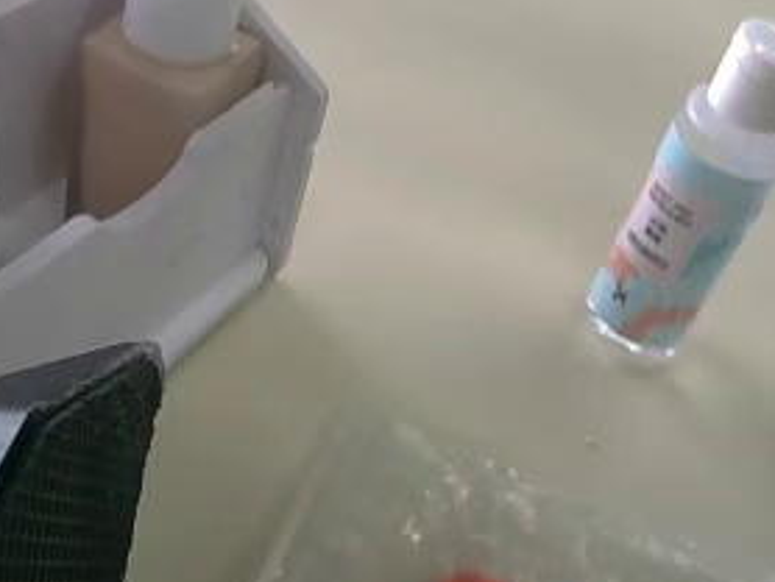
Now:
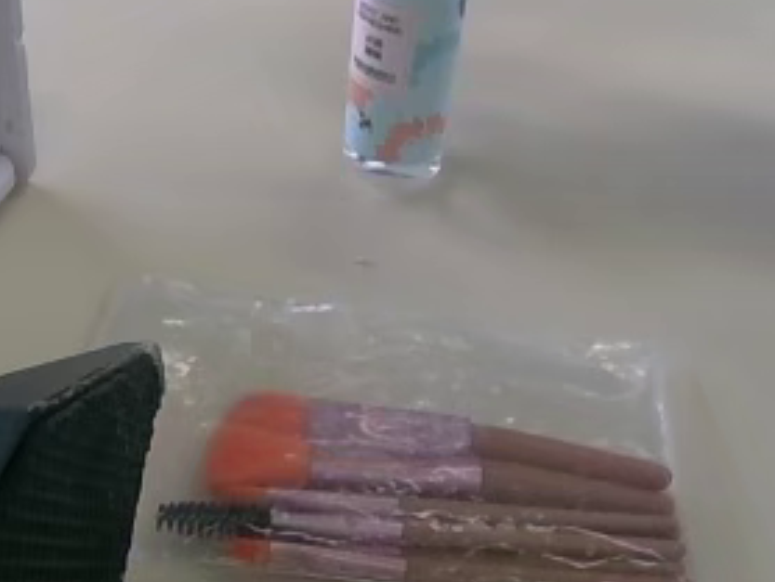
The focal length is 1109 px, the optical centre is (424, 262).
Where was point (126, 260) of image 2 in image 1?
[357, 387]
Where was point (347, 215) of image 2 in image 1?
[581, 388]
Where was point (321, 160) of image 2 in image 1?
[560, 314]
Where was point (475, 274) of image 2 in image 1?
[705, 487]
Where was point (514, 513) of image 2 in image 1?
out of view
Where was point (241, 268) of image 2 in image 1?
[469, 423]
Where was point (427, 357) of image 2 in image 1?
[647, 573]
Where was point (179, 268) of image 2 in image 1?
[408, 408]
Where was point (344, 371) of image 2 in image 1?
[560, 568]
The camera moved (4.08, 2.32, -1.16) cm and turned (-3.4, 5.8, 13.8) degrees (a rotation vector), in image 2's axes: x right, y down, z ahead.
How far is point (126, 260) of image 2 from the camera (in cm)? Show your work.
Match in image 1: (357, 387)
Lens distortion: small
Without the rotation = (357, 387) rotated by (3.4, -5.8, -13.8) degrees = (269, 348)
Parallax in x = 269 − 126 = 143 px
Pixels from centre = 269 − 424 = -155 px
Depth = (focal length × move right − pixels from centre × move ahead) / parallax = (1109 × 4.08 − (-155) × (-1.16)) / 143 = (4524.72 − 179.8) / 143 = 4344.92 / 143 = 30.4 cm
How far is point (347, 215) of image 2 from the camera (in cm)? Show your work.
Match in image 1: (581, 388)
Lens distortion: small
Without the rotation = (581, 388) rotated by (3.4, -5.8, -13.8) degrees = (486, 294)
Parallax in x = 486 − 347 = 139 px
Pixels from centre = 486 − 424 = 62 px
Depth = (focal length × move right − pixels from centre × move ahead) / parallax = (1109 × 4.08 − 62 × (-1.16)) / 139 = (4524.72 − (-71.92)) / 139 = 4596.64 / 139 = 33.1 cm
